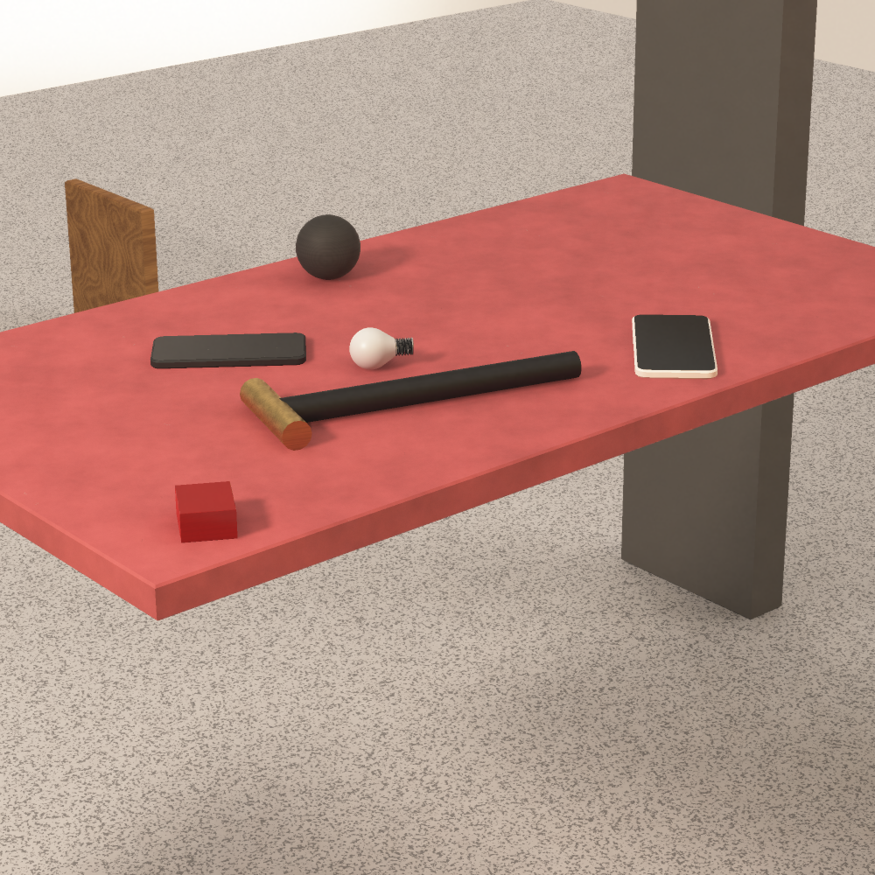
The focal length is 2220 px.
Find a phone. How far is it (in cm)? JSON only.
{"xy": [228, 350], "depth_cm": 207.6}
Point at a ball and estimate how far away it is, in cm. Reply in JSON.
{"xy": [328, 247], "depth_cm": 225.1}
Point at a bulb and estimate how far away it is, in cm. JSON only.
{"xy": [377, 348], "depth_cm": 202.8}
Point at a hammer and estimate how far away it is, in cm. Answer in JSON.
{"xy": [397, 393], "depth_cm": 194.5}
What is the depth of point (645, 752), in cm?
316.8
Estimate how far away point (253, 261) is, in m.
5.264
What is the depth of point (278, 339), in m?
2.104
